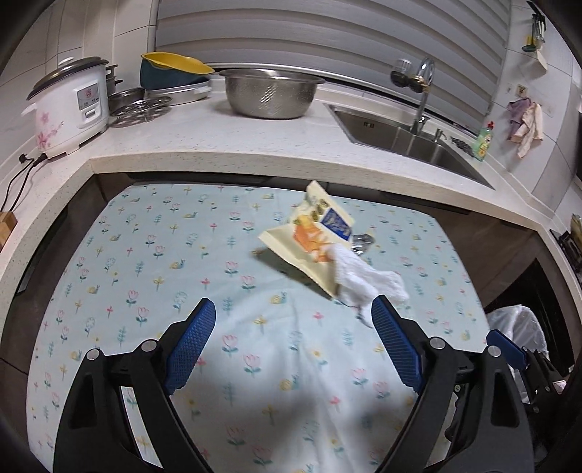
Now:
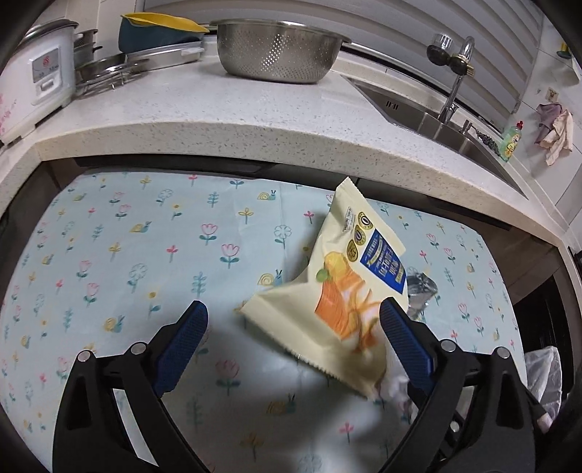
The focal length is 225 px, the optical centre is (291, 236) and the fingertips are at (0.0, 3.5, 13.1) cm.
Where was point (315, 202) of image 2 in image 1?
[298, 198]
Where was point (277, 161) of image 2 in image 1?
[274, 175]
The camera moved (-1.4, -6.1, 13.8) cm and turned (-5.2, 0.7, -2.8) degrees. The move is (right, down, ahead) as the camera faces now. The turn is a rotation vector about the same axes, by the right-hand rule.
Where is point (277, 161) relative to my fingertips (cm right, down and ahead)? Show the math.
In image 1: (274, 175)
Lens distortion: small
Corrected for the turn = (274, 175) rotated by (5.2, -0.7, 2.8) degrees = (274, 152)
Parallax in y = 152 - 161 = -9 px, too small to triangulate
Depth by eye ≈ 22.2 cm
Right of the camera ≈ -1.5 cm
Down from the camera ≈ -7.8 cm
Offset = (right, down, depth) - fingertips = (-1.5, -7.8, 22.2) - (0.0, 3.5, 13.1) = (-1.5, -11.3, 9.1) cm
Is that point where the fingertips would close? no
